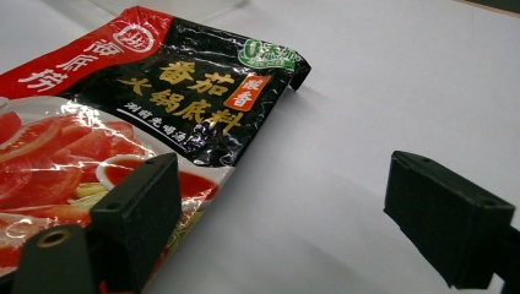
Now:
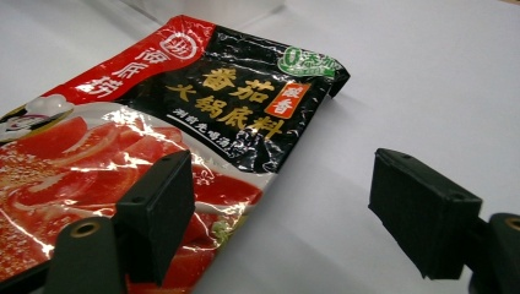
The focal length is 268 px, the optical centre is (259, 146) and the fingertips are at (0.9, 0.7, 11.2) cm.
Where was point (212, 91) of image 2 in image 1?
[169, 85]
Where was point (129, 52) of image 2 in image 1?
[77, 43]
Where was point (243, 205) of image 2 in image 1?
[198, 200]
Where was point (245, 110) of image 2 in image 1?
[203, 104]
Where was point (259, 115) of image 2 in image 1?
[218, 108]
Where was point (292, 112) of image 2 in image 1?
[251, 104]
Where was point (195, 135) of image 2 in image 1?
[149, 130]
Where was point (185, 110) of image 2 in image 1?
[138, 104]
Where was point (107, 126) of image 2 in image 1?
[46, 122]
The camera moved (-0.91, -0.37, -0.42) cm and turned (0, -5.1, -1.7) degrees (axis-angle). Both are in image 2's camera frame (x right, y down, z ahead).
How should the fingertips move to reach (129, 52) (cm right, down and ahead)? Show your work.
Match in image 1: (77, 43)
Lens distortion: small
Corrected for the turn = (77, 43) rotated by (0, 5.1, 1.7) degrees = (113, 44)
Disparity in x = 113 - 129 = -16 px
Pixels from centre = 113 - 259 = -146 px
Depth = (focal length * move right - pixels from centre * move ahead) / disparity = (268 * (-0.91) - (-146) * (-0.42)) / (-16) = (-243.88 - 61.32) / (-16) = -305.2 / (-16) = 19.1 cm
Right of the camera ~ -9.4 cm
Down from the camera ~ -6.8 cm
From the fingertips = (right, down, depth) - fingertips = (-9.4, -6.8, 19.1) - (0.9, 0.7, 11.2) = (-10.3, -7.5, 7.9) cm
Is that point where the fingertips would close? no
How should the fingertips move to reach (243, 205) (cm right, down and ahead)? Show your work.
Match in image 1: (198, 200)
Lens distortion: small
Corrected for the turn = (198, 200) rotated by (0, 5.1, 1.7) degrees = (221, 198)
Disparity in x = 221 - 243 = -22 px
Pixels from centre = 221 - 259 = -38 px
Depth = (focal length * move right - pixels from centre * move ahead) / disparity = (268 * (-0.91) - (-38) * (-0.42)) / (-22) = (-243.88 - 15.96) / (-22) = -259.84 / (-22) = 11.8 cm
Right of the camera = (x - centre x) * depth / focal length = (243 - 259) * 11.8 / 268 = -0.7 cm
Down from the camera = (y - centre y) * depth / focal length = (205 - 146) * 11.8 / 268 = 2.6 cm
From the fingertips = (right, down, depth) - fingertips = (-0.7, 2.6, 11.8) - (0.9, 0.7, 11.2) = (-1.6, 1.9, 0.6) cm
Is that point where the fingertips would close? no
